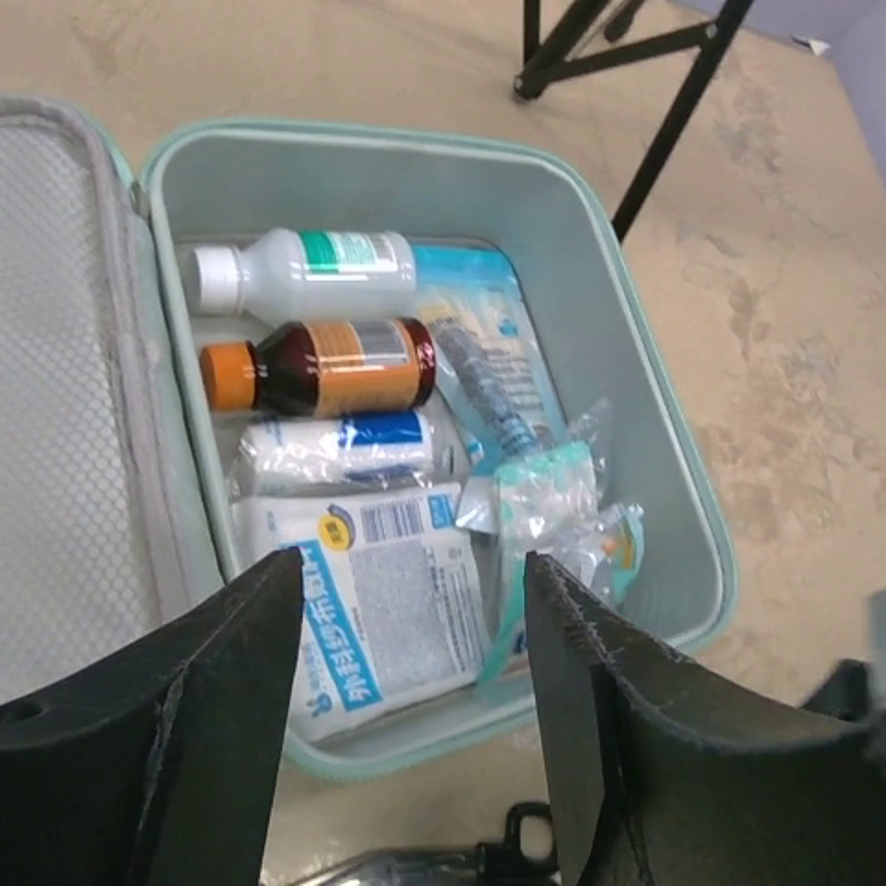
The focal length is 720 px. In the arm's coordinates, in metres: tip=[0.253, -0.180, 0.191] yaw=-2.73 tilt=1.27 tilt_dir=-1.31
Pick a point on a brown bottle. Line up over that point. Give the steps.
Brown bottle: pixel (320, 364)
Spot straight below the gripper: (233, 656)
Offset right in the picture ≈ 0.014 m
Offset up in the picture ≈ 0.116 m
Picture right, in the arm's axes = (cos(yaw), sin(yaw)) = (cos(-2.73), sin(-2.73)) = (-0.916, -0.400)
Picture up, in the arm's axes = (-sin(yaw), cos(yaw)) = (0.400, -0.916)
Move = offset right × picture right + offset up × picture up = 0.014 × (-0.916, -0.400) + 0.116 × (0.400, -0.916) = (0.034, -0.112) m
Target = tip + move = (0.253, -0.180) + (0.034, -0.112) = (0.287, -0.292) m
Length of the move = √(0.034² + (-0.112)²) = 0.117 m
Lined up to begin with (within 0.02 m)? 0.117 ≥ 0.02, so no
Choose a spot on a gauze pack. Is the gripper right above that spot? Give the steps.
Gauze pack: pixel (384, 619)
Spot straight below the gripper: (233, 656)
Offset right in the picture ≈ 0.057 m
Offset up in the picture ≈ 0.016 m
Picture right, in the arm's axes = (cos(yaw), sin(yaw)) = (cos(-2.73), sin(-2.73)) = (-0.916, -0.400)
Picture up, in the arm's axes = (-sin(yaw), cos(yaw)) = (0.400, -0.916)
Move = offset right × picture right + offset up × picture up = 0.057 × (-0.916, -0.400) + 0.016 × (0.400, -0.916) = (-0.046, -0.037) m
Target = tip + move = (0.253, -0.180) + (-0.046, -0.037) = (0.207, -0.217) m
Length of the move = √((-0.046)² + (-0.037)²) = 0.059 m
Lined up (within 0.02 m)? 0.059 ≥ 0.02, so no
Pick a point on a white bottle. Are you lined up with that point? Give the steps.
White bottle: pixel (311, 268)
Spot straight below the gripper: (233, 656)
Offset right in the picture ≈ 0.006 m
Offset up in the picture ≈ 0.161 m
Picture right, in the arm's axes = (cos(yaw), sin(yaw)) = (cos(-2.73), sin(-2.73)) = (-0.916, -0.400)
Picture up, in the arm's axes = (-sin(yaw), cos(yaw)) = (0.400, -0.916)
Move = offset right × picture right + offset up × picture up = 0.006 × (-0.916, -0.400) + 0.161 × (0.400, -0.916) = (0.059, -0.150) m
Target = tip + move = (0.253, -0.180) + (0.059, -0.150) = (0.312, -0.330) m
Length of the move = √(0.059² + (-0.150)²) = 0.161 m
Lined up (within 0.02 m)? 0.161 ≥ 0.02, so no
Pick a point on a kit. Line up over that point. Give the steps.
Kit: pixel (670, 443)
Spot straight below the gripper: (233, 656)
Offset right in the picture ≈ 0.180 m
Offset up in the picture ≈ 0.099 m
Picture right, in the arm's axes = (cos(yaw), sin(yaw)) = (cos(-2.73), sin(-2.73)) = (-0.916, -0.400)
Picture up, in the arm's axes = (-sin(yaw), cos(yaw)) = (0.400, -0.916)
Move = offset right × picture right + offset up × picture up = 0.180 × (-0.916, -0.400) + 0.099 × (0.400, -0.916) = (-0.125, -0.163) m
Target = tip + move = (0.253, -0.180) + (-0.125, -0.163) = (0.128, -0.343) m
Length of the move = √((-0.125)² + (-0.163)²) = 0.205 m
Lined up to begin with (within 0.02 m)? 0.205 ≥ 0.02, so no
